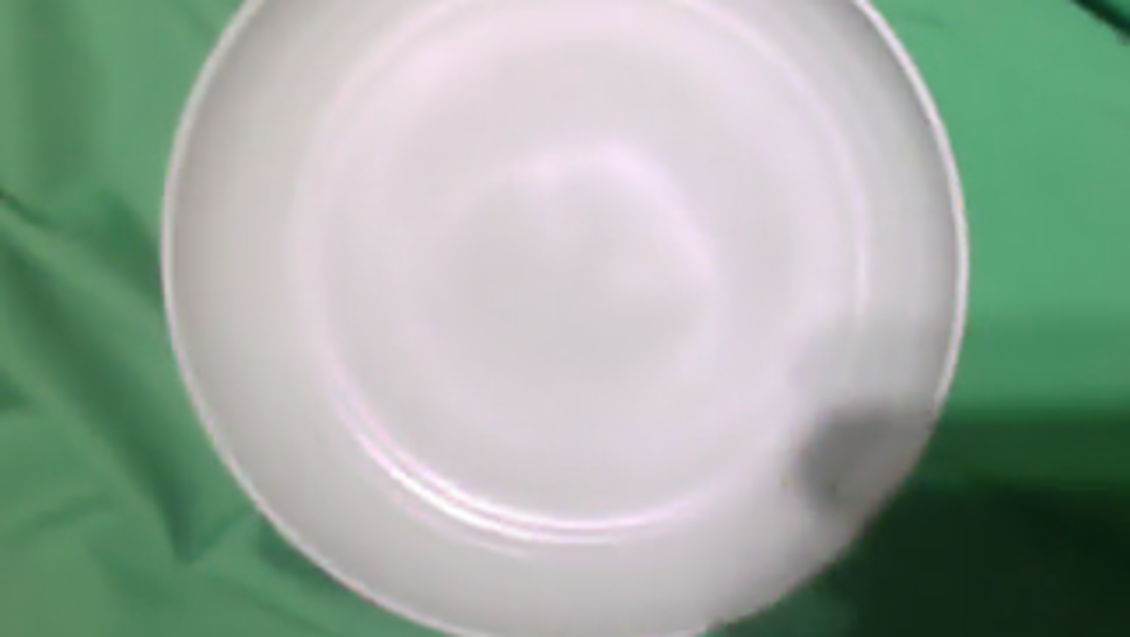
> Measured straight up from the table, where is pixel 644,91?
Around 0.0 centimeters
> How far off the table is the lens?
Around 41.2 centimeters
